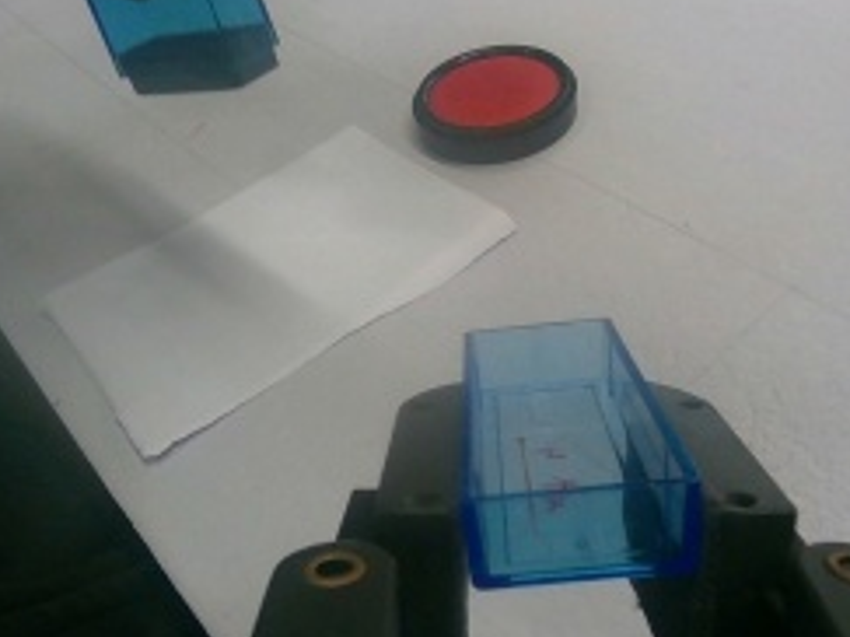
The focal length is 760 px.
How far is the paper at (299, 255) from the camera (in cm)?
28.7
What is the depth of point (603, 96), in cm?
32.3
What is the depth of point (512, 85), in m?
0.32
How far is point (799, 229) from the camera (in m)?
0.26
